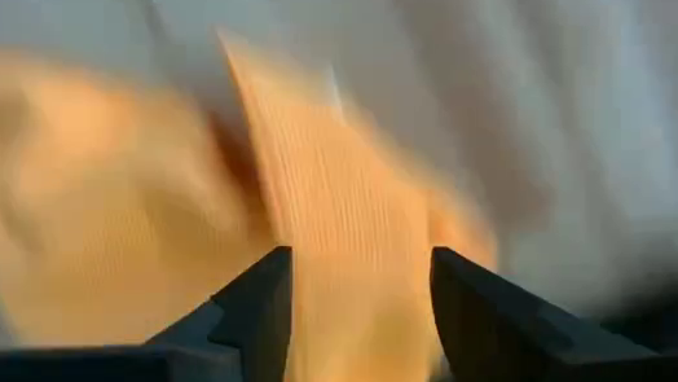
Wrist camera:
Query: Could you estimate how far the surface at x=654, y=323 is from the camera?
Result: Around 0.213 m.
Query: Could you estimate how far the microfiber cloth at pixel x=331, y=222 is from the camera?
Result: Around 0.146 m.
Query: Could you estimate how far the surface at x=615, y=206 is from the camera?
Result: Around 0.199 m.
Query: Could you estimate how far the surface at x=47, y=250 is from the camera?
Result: Around 0.182 m.
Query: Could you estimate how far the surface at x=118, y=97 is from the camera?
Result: Around 0.175 m.
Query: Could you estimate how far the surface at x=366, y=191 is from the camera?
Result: Around 0.152 m.
